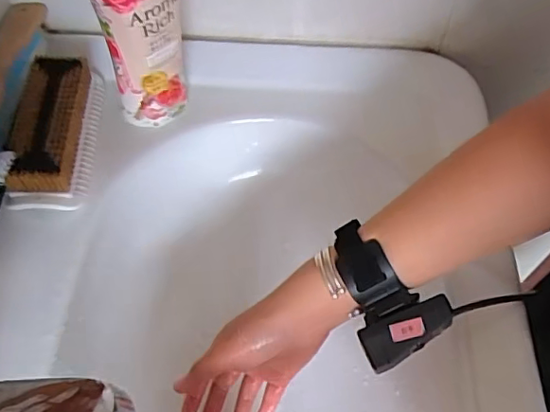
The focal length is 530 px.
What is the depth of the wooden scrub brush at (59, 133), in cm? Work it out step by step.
Opposite edges: (66, 57), (42, 208)
Physical span across the line of sight: about 13.9 cm
Span in the image = sqrt((66 - 42)^2 + (208 - 57)^2) = 153 px
Depth = focal length * physical span / span in the image = 530 * 13.9 / 153 = 48.2 cm
